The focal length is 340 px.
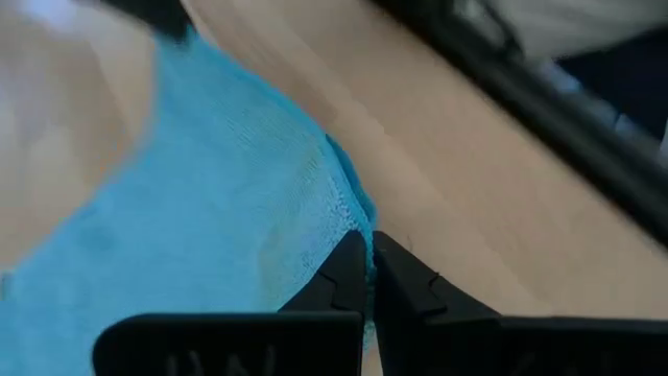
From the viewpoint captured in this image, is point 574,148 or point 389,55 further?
point 389,55

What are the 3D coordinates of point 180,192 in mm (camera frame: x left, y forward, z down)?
(99, 213, 1)

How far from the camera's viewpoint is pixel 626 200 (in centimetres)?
13.6

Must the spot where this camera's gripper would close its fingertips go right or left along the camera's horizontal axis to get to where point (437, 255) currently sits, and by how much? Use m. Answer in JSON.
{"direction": "right", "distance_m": 0.036}

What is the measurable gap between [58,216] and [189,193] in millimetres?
117

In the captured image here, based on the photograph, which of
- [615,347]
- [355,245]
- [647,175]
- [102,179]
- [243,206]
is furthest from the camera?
[102,179]

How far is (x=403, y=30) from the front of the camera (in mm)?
199

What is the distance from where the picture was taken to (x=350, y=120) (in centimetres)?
19.2

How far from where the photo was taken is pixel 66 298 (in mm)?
213

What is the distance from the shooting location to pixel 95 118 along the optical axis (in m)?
0.266

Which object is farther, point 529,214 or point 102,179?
point 102,179

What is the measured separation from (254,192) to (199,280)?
5.7cm

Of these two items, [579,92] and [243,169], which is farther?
[243,169]

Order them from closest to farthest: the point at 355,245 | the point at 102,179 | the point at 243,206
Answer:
the point at 355,245 < the point at 243,206 < the point at 102,179

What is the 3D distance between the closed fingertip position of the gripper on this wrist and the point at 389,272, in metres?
0.033

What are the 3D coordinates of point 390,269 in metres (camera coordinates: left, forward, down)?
(-0.012, 0.077, 0.018)

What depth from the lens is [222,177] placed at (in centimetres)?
20.6

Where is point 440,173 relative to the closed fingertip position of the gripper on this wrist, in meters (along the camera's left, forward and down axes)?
(-0.041, 0.057, -0.028)

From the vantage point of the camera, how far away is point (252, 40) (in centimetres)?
23.7

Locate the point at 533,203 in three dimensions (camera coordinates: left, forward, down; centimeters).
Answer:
(-8.7, 14.9, 0.5)

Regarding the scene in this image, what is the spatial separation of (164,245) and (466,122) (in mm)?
185

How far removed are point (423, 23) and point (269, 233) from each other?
0.478ft

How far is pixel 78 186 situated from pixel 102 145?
1.35 inches

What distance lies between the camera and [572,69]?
0.159 metres

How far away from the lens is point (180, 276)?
0.192m

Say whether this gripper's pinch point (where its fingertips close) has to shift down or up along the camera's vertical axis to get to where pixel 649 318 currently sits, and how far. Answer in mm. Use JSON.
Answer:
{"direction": "down", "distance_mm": 28}

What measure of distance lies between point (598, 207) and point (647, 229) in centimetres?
1.8
